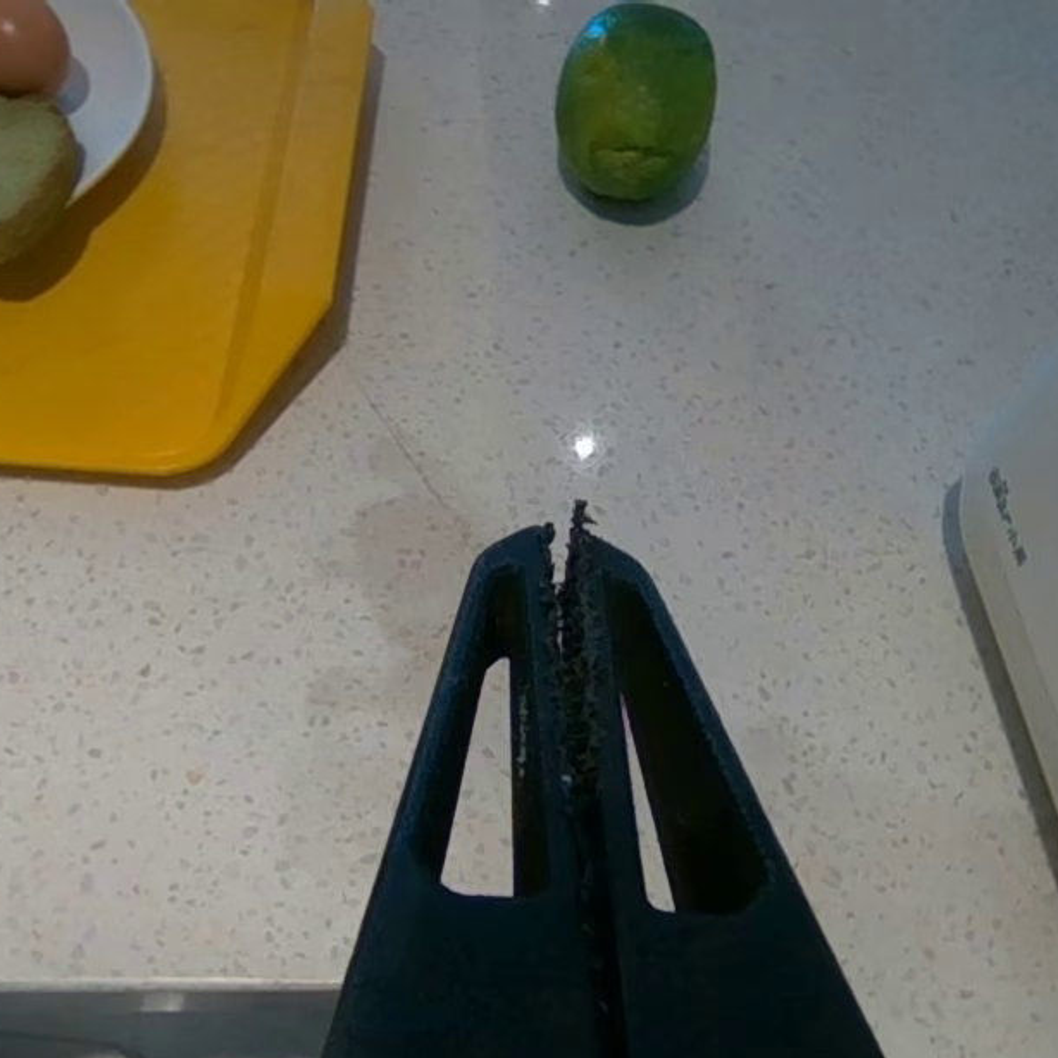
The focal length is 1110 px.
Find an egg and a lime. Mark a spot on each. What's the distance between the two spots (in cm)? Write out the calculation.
Egg: pixel (24, 57), depth ≈ 42.2 cm
Lime: pixel (638, 80), depth ≈ 41.3 cm
Difference in the image plane ≈ 23.4 cm
Depth difference = 42.2 - 41.3 = 0.9 cm
Distance = sqrt(difference in the image plane^2 + depth difference^2) = sqrt(23.4^2 + 0.9^2) = 23.4 cm
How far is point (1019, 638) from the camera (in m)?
0.342
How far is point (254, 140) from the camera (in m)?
0.461
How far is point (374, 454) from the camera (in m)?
0.390
